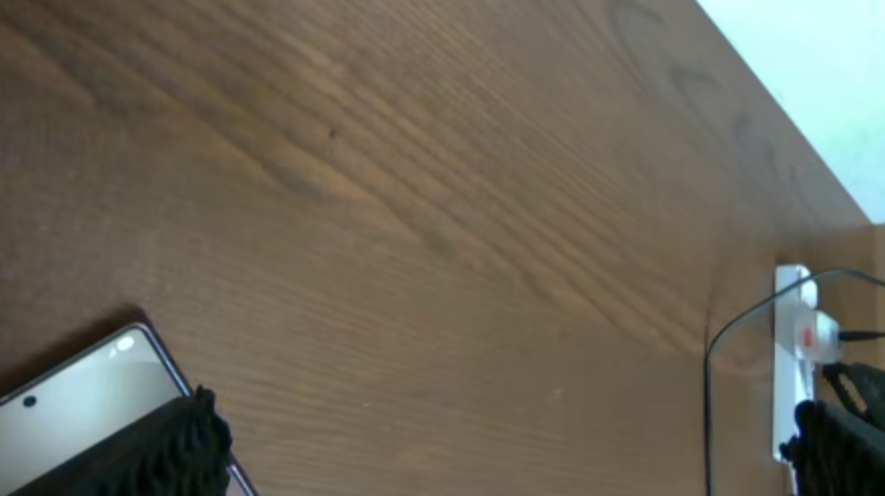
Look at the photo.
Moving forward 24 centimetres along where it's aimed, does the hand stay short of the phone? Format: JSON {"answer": false}
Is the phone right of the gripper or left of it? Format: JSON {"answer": "left"}
